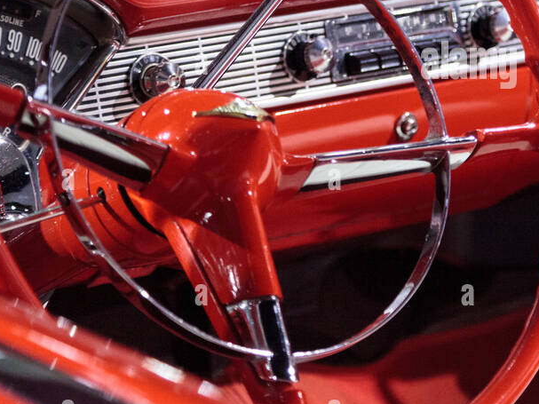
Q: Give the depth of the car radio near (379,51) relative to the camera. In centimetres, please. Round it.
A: Somewhere near 132 cm.
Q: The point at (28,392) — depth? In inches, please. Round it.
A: Estimated at 32 in.
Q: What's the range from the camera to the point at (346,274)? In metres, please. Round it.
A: About 1.57 m.
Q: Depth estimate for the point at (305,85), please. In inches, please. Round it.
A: Approximately 50 in.
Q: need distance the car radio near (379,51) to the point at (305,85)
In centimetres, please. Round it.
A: Approximately 7 cm.
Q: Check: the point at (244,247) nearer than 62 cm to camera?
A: no
